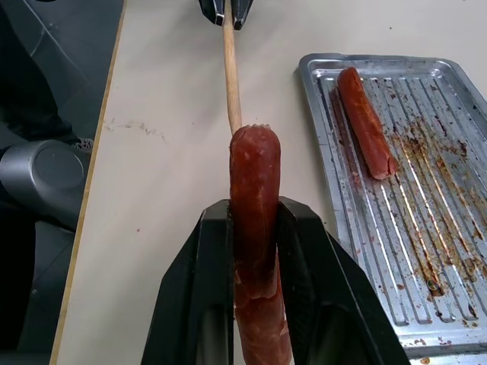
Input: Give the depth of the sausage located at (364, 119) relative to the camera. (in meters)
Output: ~0.213 meters.
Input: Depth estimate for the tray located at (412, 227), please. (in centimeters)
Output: ~19.0 centimeters.
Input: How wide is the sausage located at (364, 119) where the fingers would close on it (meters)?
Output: ~0.018 meters.
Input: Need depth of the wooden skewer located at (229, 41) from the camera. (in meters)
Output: ~0.131 meters.
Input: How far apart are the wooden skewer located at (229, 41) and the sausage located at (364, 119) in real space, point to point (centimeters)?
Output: ~12.6 centimeters.
